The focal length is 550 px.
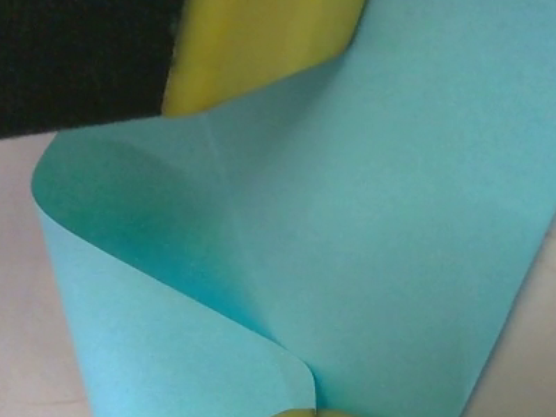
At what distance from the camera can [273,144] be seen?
10.0cm

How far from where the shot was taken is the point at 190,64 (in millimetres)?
64

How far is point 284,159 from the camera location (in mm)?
99

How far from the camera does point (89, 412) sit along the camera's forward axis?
13.1 centimetres

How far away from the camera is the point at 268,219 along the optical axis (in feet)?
0.330

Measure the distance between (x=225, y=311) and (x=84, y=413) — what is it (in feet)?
0.178

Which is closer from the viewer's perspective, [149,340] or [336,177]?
[336,177]

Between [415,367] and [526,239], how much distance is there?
0.087 feet

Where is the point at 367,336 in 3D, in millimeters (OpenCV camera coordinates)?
(15, 21, 89)

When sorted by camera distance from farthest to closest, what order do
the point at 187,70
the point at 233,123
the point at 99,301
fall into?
the point at 99,301
the point at 233,123
the point at 187,70

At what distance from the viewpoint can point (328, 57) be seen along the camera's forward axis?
88mm

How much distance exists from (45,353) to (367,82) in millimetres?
107

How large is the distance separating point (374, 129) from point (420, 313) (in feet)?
0.100

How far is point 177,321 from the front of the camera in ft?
0.369

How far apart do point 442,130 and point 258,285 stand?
0.043 meters

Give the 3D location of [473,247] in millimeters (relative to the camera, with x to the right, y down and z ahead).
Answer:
(29, 6, 80)

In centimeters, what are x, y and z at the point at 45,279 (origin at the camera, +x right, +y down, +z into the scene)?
(-5.9, 1.8, 14.1)

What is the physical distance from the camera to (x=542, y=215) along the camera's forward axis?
75 mm

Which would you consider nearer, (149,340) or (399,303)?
(399,303)

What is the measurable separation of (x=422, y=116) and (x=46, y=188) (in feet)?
0.321

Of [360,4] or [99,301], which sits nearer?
[360,4]

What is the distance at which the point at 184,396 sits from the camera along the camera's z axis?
0.111 m

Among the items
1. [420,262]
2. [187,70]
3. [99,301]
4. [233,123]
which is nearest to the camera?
[187,70]
